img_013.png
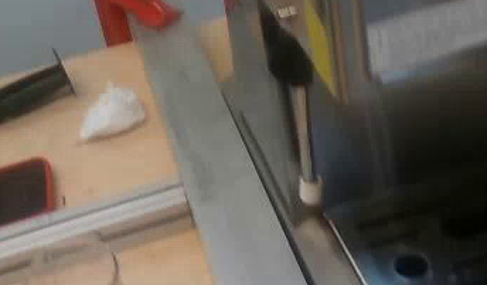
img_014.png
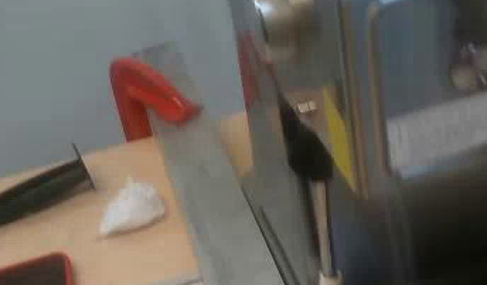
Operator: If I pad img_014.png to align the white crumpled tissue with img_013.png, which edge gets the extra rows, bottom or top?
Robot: bottom
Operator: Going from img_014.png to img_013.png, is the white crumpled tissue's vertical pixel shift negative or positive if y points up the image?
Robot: positive
